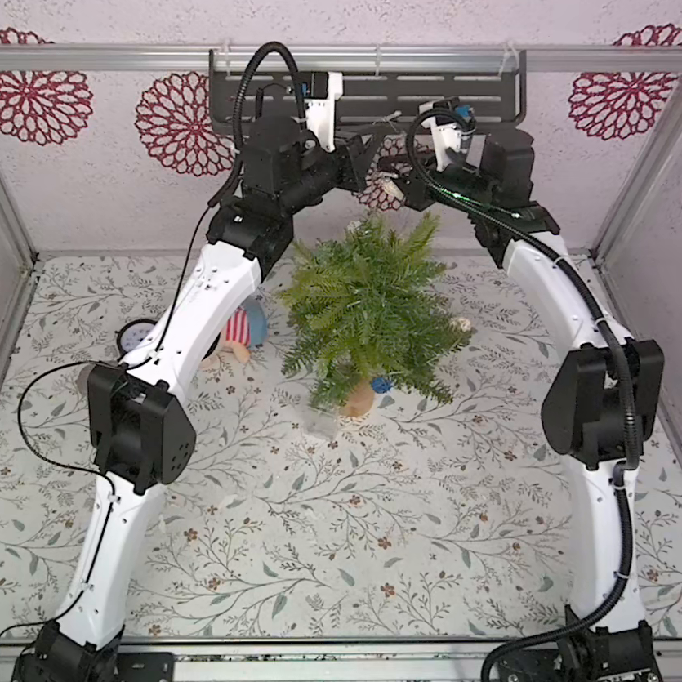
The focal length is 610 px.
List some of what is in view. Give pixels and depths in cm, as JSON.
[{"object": "clear battery box", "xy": [312, 421], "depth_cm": 96.2}, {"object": "small green christmas tree", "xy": [367, 307], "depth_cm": 76.4}]
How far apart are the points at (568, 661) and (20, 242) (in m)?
1.142
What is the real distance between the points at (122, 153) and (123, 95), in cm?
12.0
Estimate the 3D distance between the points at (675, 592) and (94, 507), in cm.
77.9
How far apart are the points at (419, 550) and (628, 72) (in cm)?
82.9
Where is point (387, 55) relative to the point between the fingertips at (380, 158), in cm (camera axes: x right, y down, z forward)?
1.5, -16.5, 2.8
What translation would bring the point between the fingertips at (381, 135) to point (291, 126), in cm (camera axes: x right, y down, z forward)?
-12.0, 3.1, -14.0
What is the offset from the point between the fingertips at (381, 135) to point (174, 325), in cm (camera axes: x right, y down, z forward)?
-23.8, 24.7, -19.2
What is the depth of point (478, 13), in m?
0.913
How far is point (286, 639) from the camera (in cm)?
79.7
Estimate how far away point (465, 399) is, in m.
1.029
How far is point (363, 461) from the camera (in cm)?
95.5
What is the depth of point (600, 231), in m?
1.244
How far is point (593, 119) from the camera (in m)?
1.056
